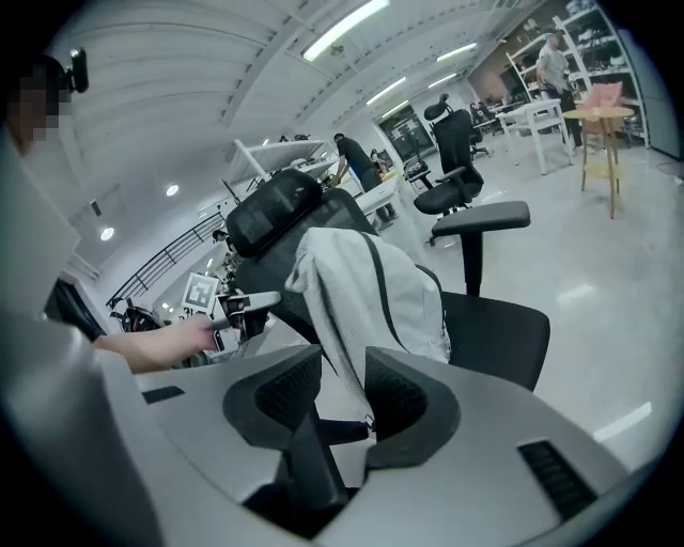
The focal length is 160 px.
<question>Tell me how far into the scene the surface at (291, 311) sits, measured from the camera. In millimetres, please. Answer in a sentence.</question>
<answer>It's about 489 millimeters away.</answer>
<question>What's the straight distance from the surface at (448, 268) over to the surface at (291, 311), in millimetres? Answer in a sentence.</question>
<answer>I get 1286 millimeters.</answer>
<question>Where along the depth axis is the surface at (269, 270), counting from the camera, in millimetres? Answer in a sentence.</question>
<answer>Its depth is about 521 millimeters.</answer>
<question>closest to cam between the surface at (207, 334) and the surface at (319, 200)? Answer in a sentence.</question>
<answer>I'd say the surface at (207, 334).</answer>
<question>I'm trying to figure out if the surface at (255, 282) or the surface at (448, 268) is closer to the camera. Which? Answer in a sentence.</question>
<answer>The surface at (255, 282) is closer.</answer>
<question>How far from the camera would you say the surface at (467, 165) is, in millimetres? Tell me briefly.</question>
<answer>Close to 972 millimeters.</answer>
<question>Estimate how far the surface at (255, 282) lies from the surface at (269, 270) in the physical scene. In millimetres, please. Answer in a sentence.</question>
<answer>I get 62 millimeters.</answer>
